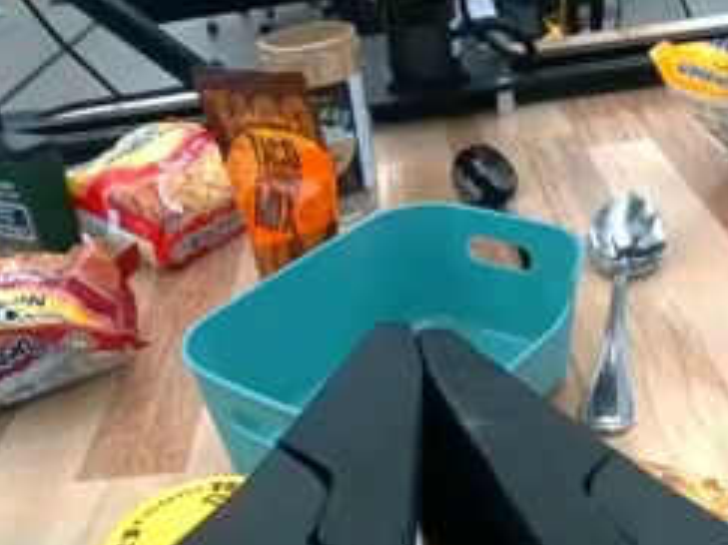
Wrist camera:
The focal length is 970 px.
- I need to know if point [31, 393] is closer than 10 inches to the camera. Reply YES or NO.
- NO
- Which sits further from the lens, point [444, 28] or point [597, 282]?
- point [444, 28]
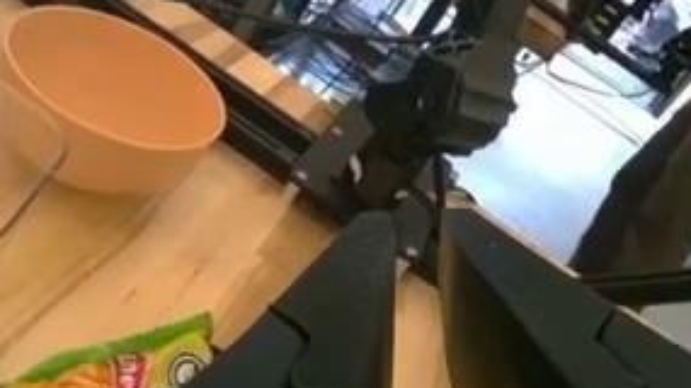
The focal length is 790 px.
- I need to know if point [284, 192] is closer than 40 inches to the camera. Reply YES or NO.
- YES
- Which sits further from the lens, point [168, 357] or point [561, 173]?
- point [561, 173]
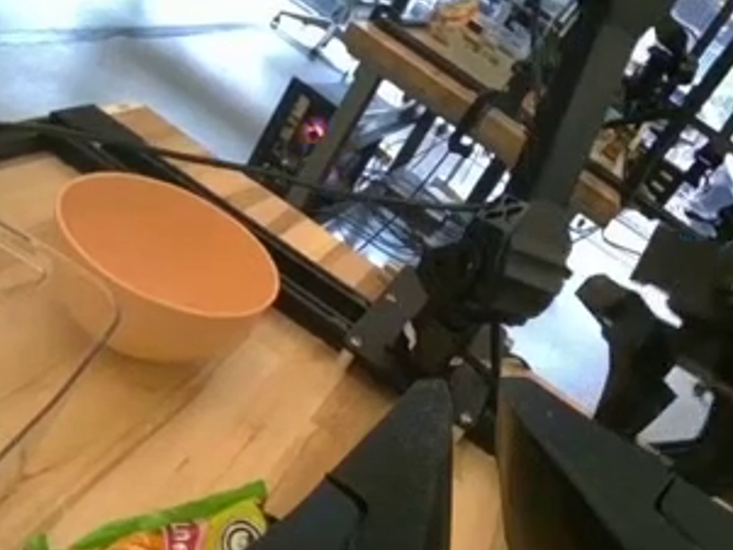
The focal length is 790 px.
- I need to know if point [325, 32] is closer than 100 inches to the camera. Reply YES or NO.
- NO
- Which sits further from the lens, point [103, 6] or point [561, 439]?
- point [103, 6]
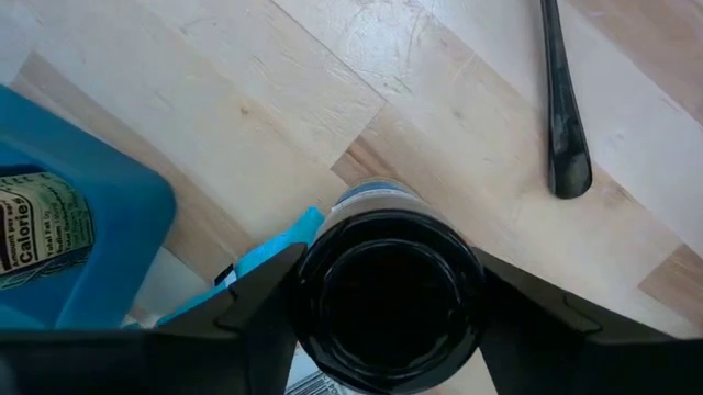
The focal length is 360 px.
- I need to know if point [104, 255] is closer than 3 inches to the camera. Reply YES or NO.
- NO
- Which sits further from the lens, point [215, 250] or point [89, 275]?
- point [215, 250]
